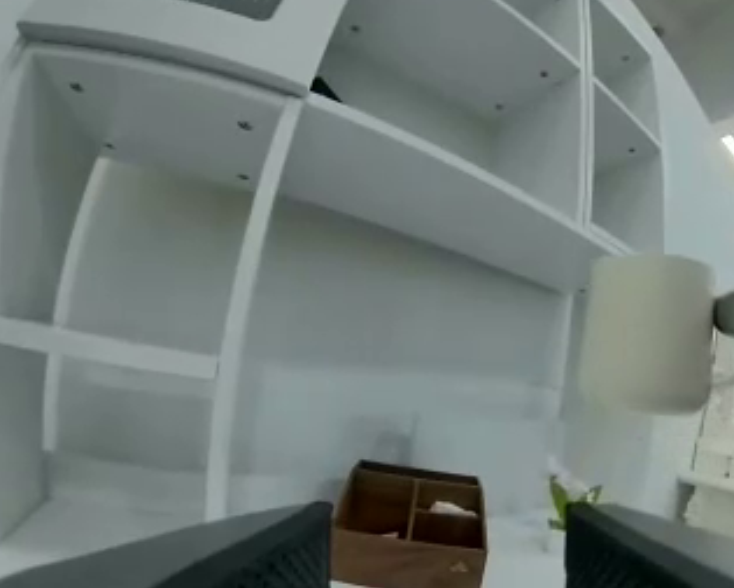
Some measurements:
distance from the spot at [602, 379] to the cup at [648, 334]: 1.5 inches
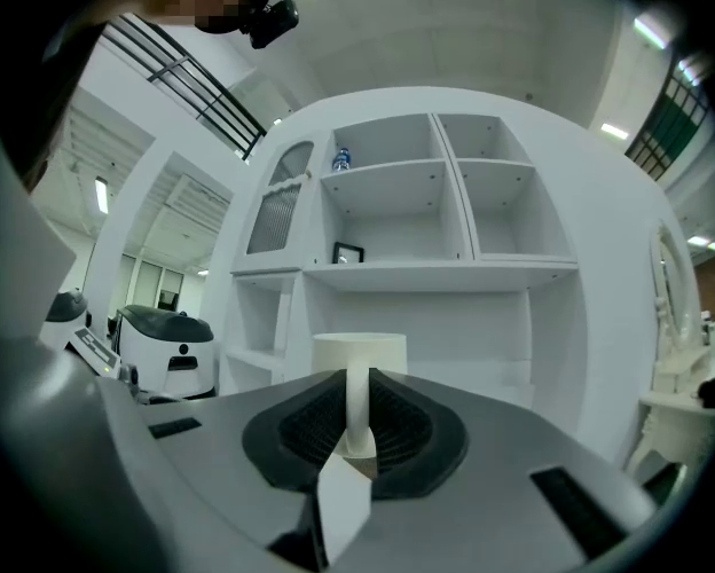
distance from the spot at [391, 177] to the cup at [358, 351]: 21.2 inches
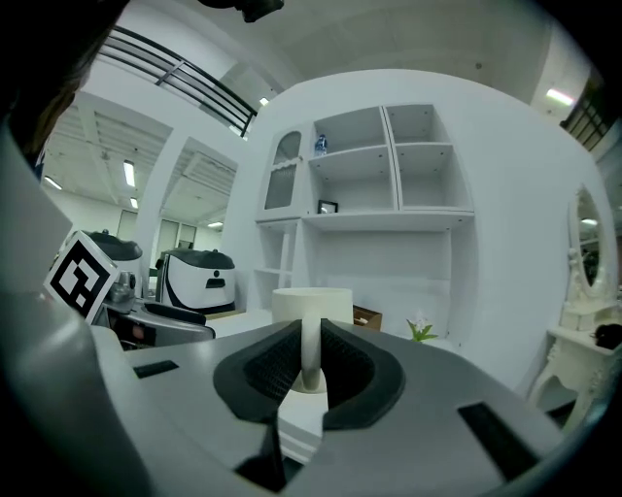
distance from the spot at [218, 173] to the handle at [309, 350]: 111.2 inches
